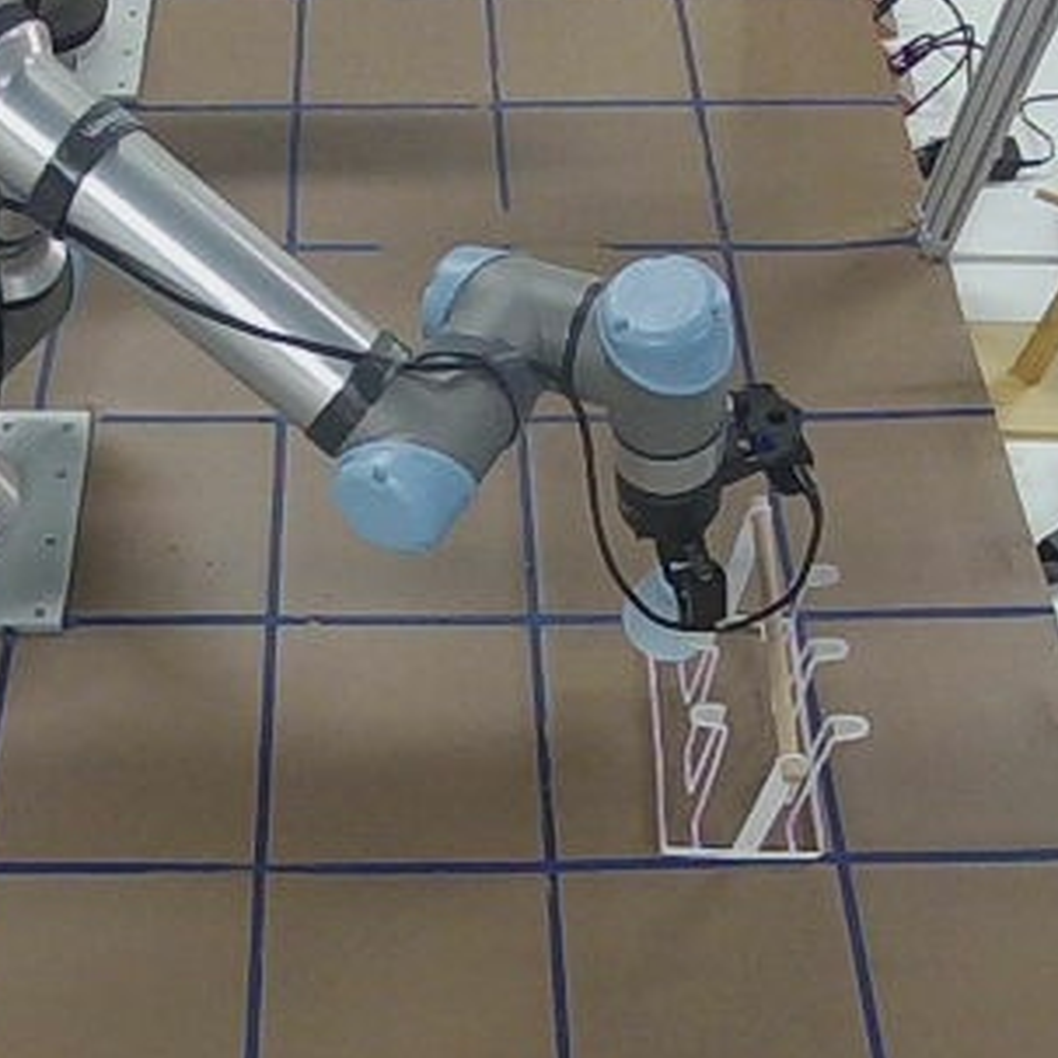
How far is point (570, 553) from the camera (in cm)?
121.2
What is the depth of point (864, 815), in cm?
108.0
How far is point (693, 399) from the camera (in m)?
0.773
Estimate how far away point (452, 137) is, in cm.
150.6
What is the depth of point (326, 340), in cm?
72.8
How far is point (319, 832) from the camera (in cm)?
107.8
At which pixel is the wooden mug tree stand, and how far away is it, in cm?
(1056, 375), 140.1 cm
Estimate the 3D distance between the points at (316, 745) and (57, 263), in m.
0.461
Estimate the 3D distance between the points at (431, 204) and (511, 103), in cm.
19.9
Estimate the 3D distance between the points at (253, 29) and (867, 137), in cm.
76.1
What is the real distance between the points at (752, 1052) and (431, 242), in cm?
91.5
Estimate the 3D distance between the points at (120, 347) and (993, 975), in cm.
100.7
